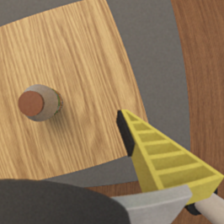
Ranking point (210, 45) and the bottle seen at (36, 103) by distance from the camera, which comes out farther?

point (210, 45)

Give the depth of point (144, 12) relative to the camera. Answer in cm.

39.2

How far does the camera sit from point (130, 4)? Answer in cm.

38.5

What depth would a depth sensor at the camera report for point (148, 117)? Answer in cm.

40.5

